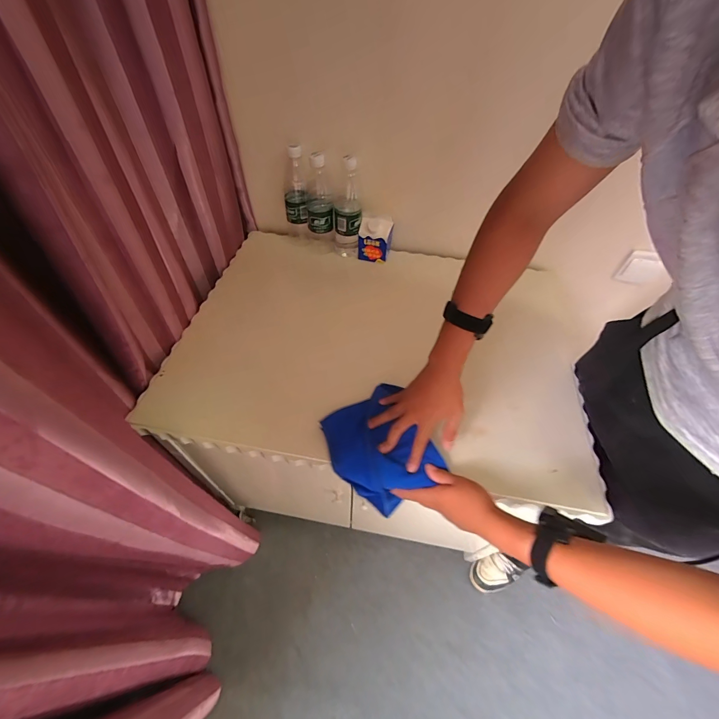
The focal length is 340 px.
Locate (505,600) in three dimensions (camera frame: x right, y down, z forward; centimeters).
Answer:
(40.1, 66.0, 92.9)

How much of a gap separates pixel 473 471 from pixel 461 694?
696mm

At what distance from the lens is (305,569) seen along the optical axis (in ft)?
3.194

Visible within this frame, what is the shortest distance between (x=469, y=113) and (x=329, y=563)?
1.223 m

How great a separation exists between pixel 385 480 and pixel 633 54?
519mm

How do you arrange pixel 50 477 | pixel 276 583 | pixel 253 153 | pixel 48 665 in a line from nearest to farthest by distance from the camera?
pixel 50 477 < pixel 48 665 < pixel 253 153 < pixel 276 583

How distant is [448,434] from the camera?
510 mm

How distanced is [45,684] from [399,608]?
0.777m

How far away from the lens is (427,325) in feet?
2.640

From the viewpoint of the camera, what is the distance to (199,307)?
72.9 cm

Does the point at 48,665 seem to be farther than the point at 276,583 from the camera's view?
No

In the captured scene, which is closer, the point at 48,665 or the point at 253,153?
the point at 48,665

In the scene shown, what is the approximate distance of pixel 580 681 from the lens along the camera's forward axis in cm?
83.3

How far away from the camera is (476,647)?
880 mm

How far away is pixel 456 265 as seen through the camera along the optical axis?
2.776 feet

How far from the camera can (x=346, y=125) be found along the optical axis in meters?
0.896

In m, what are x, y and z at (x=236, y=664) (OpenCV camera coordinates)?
(-0.304, 0.757, 0.840)

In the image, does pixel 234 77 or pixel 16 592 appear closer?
pixel 16 592

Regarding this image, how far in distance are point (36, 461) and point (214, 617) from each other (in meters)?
0.842

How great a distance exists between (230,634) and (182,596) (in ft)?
0.543

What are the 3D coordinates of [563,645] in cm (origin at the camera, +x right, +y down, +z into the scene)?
(52.6, 73.7, 87.3)

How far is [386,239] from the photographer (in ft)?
2.635

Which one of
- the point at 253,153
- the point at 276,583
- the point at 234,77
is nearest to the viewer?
the point at 234,77
